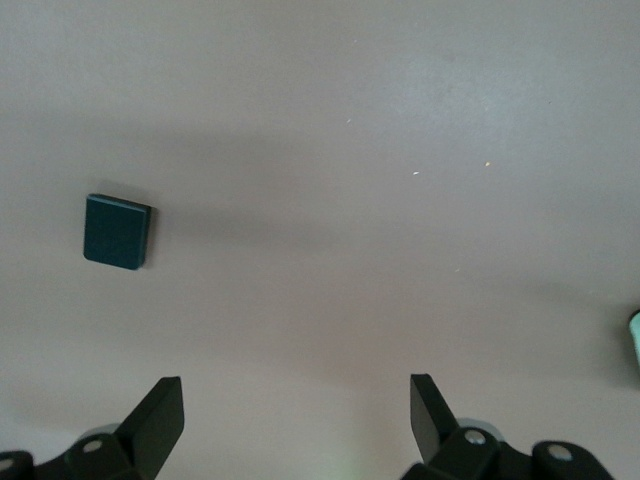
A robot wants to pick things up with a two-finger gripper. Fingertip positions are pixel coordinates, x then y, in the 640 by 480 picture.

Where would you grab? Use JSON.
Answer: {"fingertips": [[85, 207], [157, 212]]}

